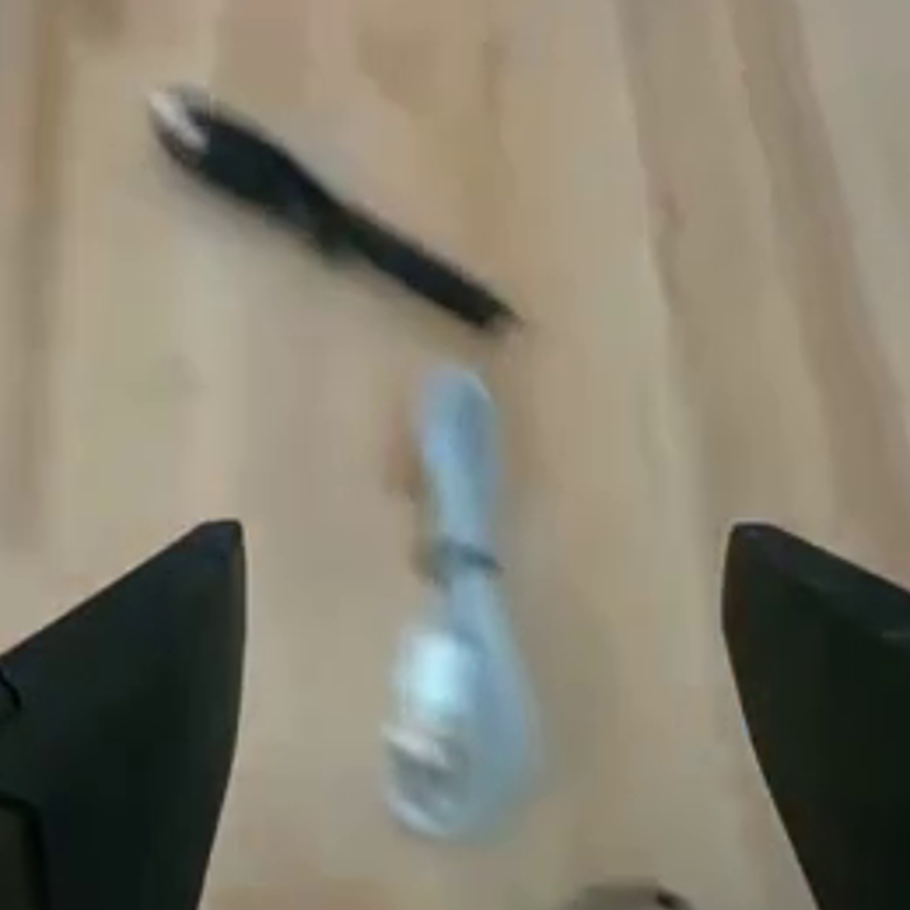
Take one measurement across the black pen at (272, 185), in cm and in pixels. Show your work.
True size ≈ 13.1 cm
Opposite edges: (152, 102), (483, 331)
Size in pixels = √((483 − 152)² + (331 − 102)²) = 402 px
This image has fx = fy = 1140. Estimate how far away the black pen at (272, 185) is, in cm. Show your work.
Distance from the camera = focal length × true size / size in pixels = 1140 × 13.1 / 402 = 37.1 cm
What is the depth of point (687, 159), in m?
0.429
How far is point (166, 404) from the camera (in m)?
0.337
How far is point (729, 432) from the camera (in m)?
0.383
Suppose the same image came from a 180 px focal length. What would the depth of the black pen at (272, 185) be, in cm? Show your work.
Distance from the camera = focal length × true size / size in pixels = 180 × 13.1 / 402 = 5.9 cm
